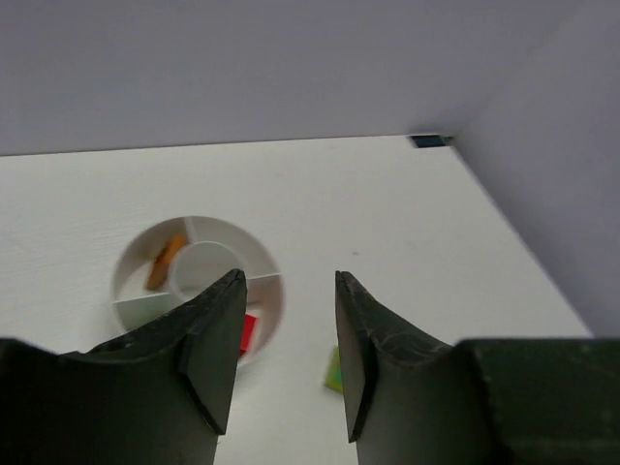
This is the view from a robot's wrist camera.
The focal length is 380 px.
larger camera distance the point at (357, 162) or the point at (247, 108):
the point at (357, 162)
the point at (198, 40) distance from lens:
0.40 meters
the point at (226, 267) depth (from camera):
0.34 meters
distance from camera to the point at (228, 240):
0.38 meters
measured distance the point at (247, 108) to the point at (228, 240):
0.22 meters
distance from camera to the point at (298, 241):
0.52 meters
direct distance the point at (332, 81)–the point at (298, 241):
0.23 meters
